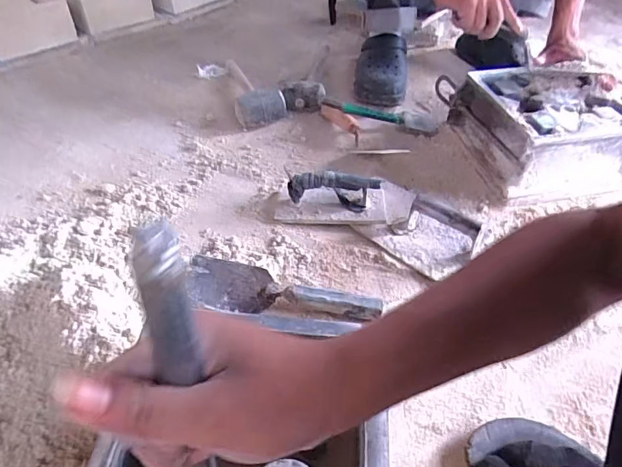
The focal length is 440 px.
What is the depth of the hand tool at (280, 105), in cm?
93.8
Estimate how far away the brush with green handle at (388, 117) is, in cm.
91.5
